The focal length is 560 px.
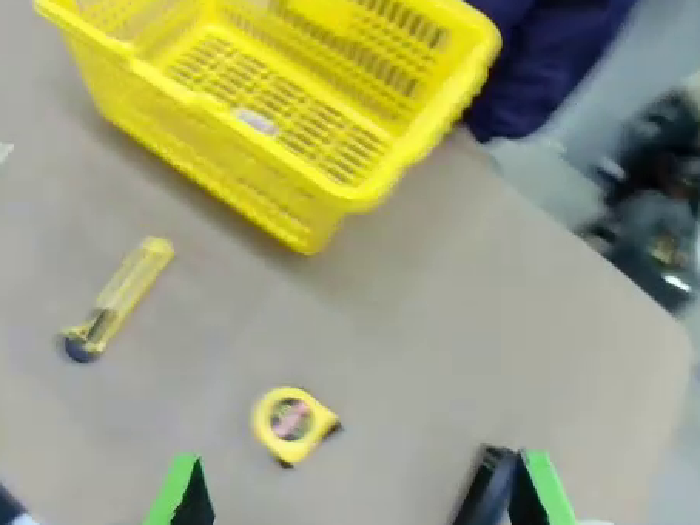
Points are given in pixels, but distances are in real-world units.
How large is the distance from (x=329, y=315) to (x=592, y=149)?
1.801 meters

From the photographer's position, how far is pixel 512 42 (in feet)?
2.352

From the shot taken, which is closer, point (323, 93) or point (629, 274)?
point (323, 93)

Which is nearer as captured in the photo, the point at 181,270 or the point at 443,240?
the point at 181,270

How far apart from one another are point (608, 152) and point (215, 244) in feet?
6.210

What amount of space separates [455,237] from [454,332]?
10.8 centimetres

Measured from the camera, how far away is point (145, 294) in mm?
510

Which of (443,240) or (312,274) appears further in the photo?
(443,240)

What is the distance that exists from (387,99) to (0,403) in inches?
19.71

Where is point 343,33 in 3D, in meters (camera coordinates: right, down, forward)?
(-0.008, -0.243, 0.563)

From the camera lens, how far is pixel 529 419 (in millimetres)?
540

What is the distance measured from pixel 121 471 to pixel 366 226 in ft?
1.120

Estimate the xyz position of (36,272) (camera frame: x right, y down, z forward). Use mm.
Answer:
(-307, 7, 492)

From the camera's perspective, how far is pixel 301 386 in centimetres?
50.7

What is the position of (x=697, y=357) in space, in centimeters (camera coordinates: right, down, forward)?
(121.1, 31.7, 167.8)

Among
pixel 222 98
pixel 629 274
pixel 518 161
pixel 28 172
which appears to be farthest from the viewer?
pixel 518 161

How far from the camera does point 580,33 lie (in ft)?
2.149

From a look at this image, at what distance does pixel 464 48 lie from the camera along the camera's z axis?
49.7 cm

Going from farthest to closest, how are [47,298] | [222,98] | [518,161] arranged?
[518,161] > [222,98] > [47,298]

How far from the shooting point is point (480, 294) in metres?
0.584

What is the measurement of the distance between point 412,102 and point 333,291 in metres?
0.216

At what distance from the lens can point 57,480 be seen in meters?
0.426

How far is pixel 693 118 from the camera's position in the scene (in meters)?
1.516
